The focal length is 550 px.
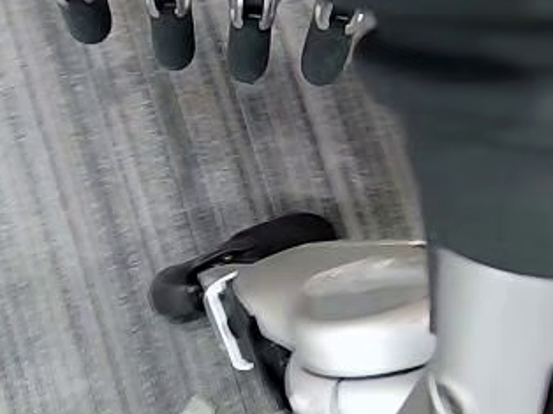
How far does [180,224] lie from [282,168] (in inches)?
4.45

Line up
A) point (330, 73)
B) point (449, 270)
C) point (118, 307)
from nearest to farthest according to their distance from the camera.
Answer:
point (449, 270) → point (330, 73) → point (118, 307)

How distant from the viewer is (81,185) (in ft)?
1.650

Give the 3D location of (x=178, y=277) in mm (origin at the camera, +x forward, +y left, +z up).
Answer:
(495, 90, -65)

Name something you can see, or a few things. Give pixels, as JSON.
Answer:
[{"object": "small scrap", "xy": [198, 411]}]

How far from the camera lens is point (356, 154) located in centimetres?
55.1

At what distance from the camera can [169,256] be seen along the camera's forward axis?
51.0 centimetres

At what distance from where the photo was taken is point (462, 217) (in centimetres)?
6.6

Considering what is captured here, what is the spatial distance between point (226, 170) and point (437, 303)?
0.457 metres

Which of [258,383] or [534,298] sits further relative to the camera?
[258,383]

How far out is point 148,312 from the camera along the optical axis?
0.502 metres

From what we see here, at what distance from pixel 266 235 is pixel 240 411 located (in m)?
0.165

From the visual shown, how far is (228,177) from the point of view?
0.527m

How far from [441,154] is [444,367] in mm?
34

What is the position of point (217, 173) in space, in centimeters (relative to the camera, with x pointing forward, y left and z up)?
(52.6, 5.7, 3.2)

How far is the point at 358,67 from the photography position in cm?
6.5

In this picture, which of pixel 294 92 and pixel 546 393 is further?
pixel 294 92

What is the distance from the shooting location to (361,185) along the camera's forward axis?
54.9 centimetres
